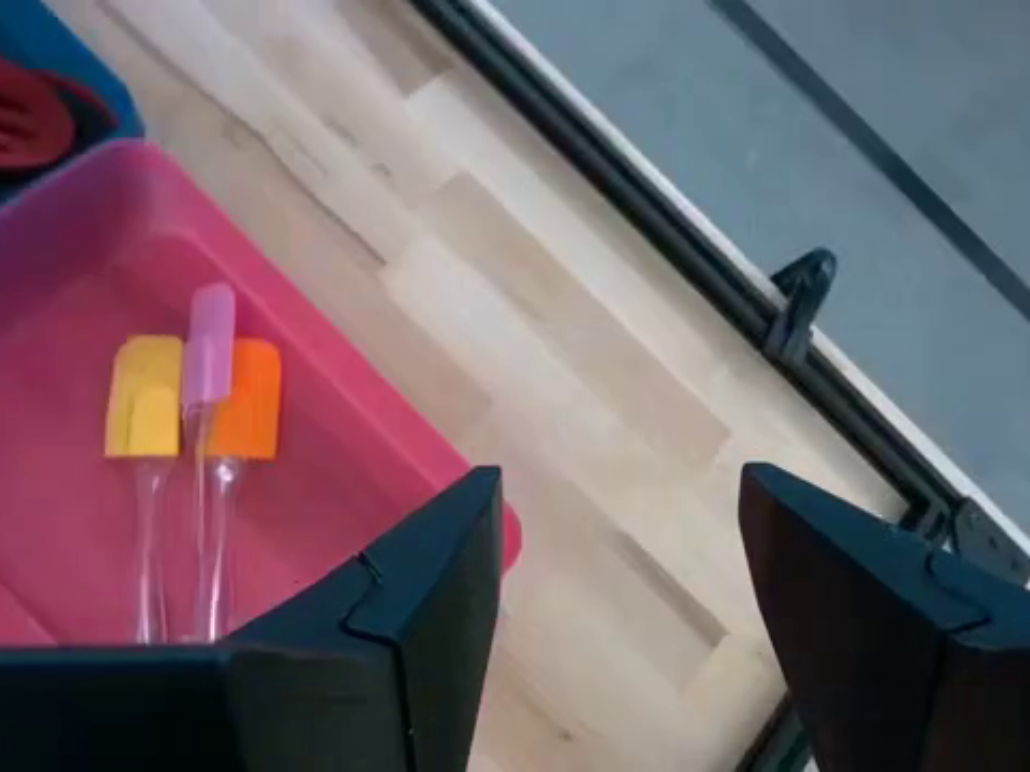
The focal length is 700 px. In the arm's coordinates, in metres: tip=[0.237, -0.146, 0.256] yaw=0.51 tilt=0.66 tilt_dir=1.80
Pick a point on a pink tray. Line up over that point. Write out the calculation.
Pink tray: pixel (69, 275)
Going straight down, the gripper lands at: (483, 549)
Gap right in the picture ≈ -0.207 m
Gap up in the picture ≈ 0.127 m
Picture right, in the arm's axes = (cos(yaw), sin(yaw)) = (cos(0.51), sin(0.51)) = (0.873, 0.488)
Picture up, in the arm's axes = (-sin(yaw), cos(yaw)) = (-0.488, 0.873)
Move = gap right * picture right + gap up * picture up = -0.207 * (0.873, 0.488) + 0.127 * (-0.488, 0.873) = (-0.243, 0.010) m
Target = tip + move = (0.237, -0.146) + (-0.243, 0.010) = (-0.006, -0.136) m
Length of the move = sqrt((-0.243)^2 + 0.010^2) = 0.243 m
Lined up before moving (within 0.02 m)? 0.243 >= 0.02, so no
